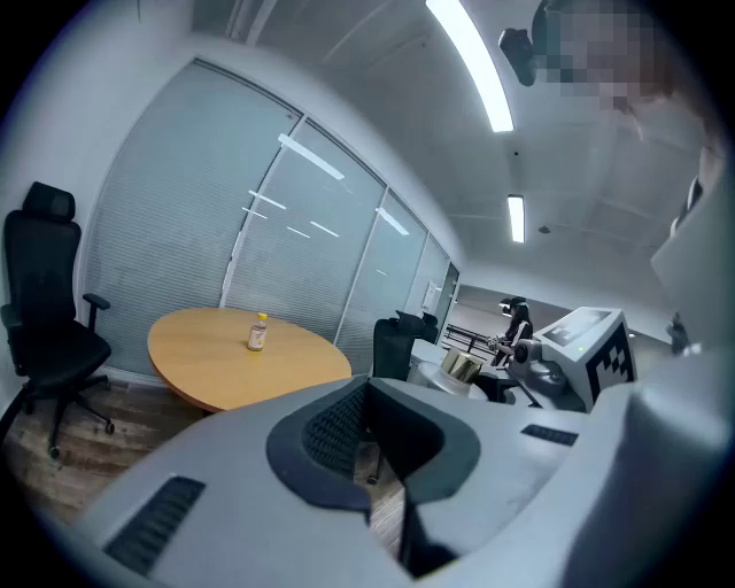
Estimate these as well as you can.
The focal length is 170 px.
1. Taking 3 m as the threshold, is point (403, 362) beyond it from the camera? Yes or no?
No
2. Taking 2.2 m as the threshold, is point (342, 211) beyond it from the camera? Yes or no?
No
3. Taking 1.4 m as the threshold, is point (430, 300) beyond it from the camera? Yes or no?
Yes
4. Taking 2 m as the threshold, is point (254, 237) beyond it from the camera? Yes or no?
No
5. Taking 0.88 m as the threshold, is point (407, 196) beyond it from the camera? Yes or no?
Yes
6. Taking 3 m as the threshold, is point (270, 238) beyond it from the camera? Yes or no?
No
